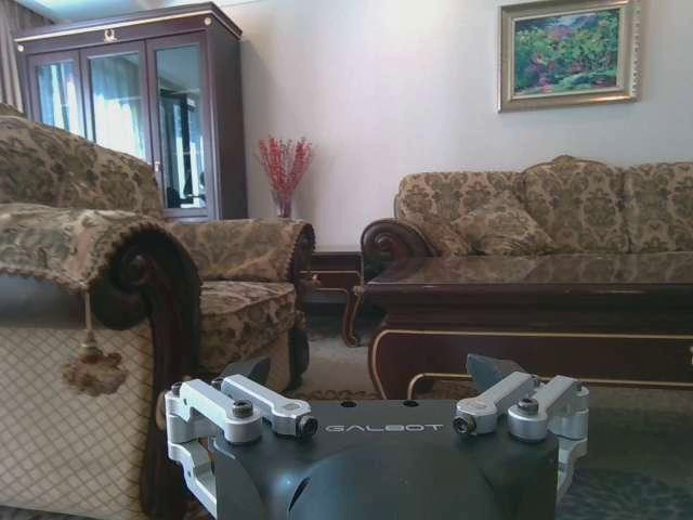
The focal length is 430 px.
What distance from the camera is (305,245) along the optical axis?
5.659 ft

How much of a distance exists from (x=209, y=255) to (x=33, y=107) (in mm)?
2482

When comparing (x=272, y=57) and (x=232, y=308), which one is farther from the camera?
(x=272, y=57)

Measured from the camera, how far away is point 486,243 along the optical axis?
2.277m

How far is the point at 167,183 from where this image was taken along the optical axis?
9.521ft

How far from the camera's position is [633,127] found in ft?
8.590

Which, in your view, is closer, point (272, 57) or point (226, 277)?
point (226, 277)

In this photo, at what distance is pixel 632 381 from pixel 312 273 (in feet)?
5.247

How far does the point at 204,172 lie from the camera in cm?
282.5

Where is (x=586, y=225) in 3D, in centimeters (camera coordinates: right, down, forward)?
(134.1, -22.8, 240.8)

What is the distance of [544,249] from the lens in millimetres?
2208

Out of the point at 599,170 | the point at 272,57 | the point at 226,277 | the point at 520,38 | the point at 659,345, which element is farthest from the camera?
the point at 272,57

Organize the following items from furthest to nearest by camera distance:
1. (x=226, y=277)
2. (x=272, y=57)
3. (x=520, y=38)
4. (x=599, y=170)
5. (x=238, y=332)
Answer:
1. (x=272, y=57)
2. (x=520, y=38)
3. (x=599, y=170)
4. (x=226, y=277)
5. (x=238, y=332)

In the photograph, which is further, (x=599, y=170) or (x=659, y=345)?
(x=599, y=170)

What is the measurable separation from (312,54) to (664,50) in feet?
7.240

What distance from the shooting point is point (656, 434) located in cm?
124.2

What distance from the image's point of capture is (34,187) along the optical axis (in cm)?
122.0

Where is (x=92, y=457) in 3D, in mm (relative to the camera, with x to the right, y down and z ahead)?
(-511, 381, 840)

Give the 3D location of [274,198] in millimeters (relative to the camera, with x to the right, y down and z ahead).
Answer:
(-520, -465, 2954)

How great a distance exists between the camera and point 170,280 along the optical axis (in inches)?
34.15

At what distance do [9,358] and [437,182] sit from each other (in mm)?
2240

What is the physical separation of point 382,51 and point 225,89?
1098mm

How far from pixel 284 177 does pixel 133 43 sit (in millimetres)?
1324
